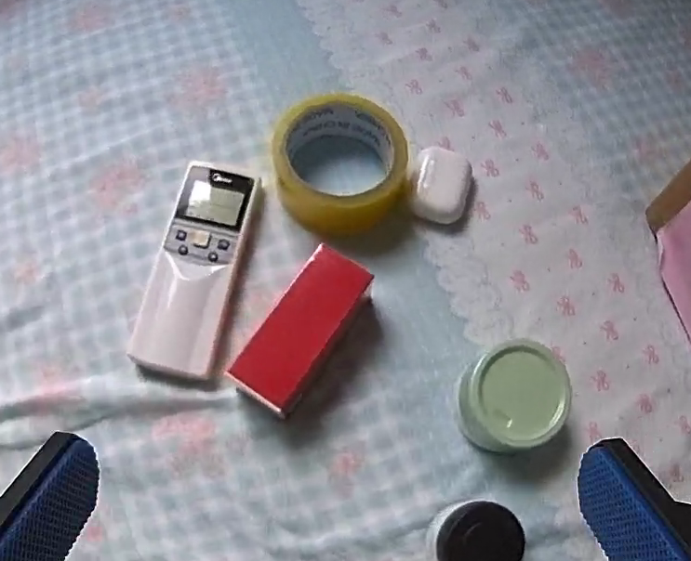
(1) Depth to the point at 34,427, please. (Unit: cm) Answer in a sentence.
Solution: The point at 34,427 appears at a camera distance of 34.6cm.
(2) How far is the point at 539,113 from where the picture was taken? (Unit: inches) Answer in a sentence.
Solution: The distance from the camera to the point at 539,113 is 18.0in.
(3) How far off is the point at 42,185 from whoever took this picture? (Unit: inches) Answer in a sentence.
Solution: The point at 42,185 sits 16.2in from the camera.
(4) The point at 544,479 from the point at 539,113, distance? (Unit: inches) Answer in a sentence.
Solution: The vector from the point at 544,479 to the point at 539,113 has a length of 11.7in.
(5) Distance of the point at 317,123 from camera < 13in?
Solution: No.
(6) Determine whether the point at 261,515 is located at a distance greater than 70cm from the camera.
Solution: No.
